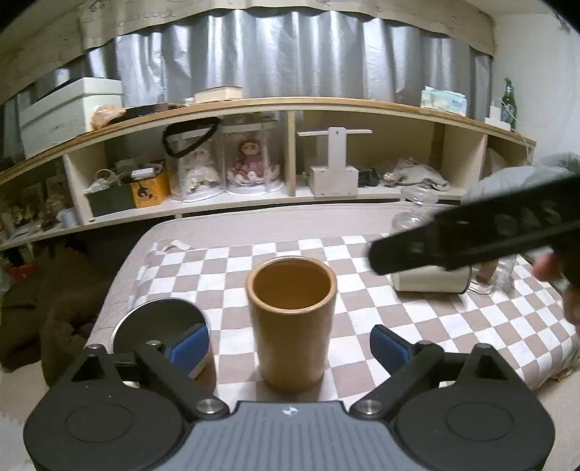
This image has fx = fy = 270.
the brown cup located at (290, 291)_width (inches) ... 2.5
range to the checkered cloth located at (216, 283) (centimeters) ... 39.3
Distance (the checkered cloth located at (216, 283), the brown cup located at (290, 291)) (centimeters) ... 18.5
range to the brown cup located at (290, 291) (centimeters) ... 24.5
